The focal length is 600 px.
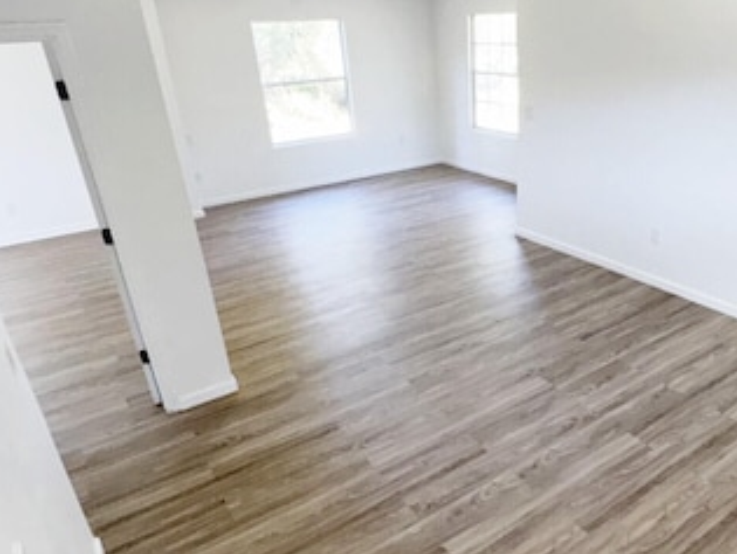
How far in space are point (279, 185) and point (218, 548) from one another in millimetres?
5832

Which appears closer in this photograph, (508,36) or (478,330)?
(478,330)

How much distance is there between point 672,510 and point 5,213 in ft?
22.6

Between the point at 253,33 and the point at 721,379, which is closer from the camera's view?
the point at 721,379

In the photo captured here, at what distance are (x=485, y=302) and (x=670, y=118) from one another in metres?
1.88

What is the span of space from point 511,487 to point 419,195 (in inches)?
201

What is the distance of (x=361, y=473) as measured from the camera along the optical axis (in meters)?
2.90

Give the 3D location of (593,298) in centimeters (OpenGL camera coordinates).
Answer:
(175, -17, -432)

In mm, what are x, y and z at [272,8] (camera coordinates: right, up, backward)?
(-994, 3076, -7283)

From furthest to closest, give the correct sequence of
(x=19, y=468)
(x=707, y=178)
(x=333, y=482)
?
(x=707, y=178) → (x=333, y=482) → (x=19, y=468)

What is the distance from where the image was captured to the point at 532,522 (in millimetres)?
2437

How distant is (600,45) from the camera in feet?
14.1

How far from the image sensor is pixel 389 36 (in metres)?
7.92

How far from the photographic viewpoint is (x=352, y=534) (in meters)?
2.56

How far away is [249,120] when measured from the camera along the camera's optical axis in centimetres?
758

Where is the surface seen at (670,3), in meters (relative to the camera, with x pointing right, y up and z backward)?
(2.02, 1.82, -3.71)

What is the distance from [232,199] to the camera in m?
7.75

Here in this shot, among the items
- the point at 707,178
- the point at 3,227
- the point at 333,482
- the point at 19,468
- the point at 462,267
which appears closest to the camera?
the point at 19,468

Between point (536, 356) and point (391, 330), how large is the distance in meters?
1.07

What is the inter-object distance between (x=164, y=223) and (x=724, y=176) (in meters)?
3.44

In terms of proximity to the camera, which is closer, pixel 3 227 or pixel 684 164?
pixel 684 164

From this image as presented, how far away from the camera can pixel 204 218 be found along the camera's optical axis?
282 inches

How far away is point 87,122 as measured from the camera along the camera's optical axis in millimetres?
3045
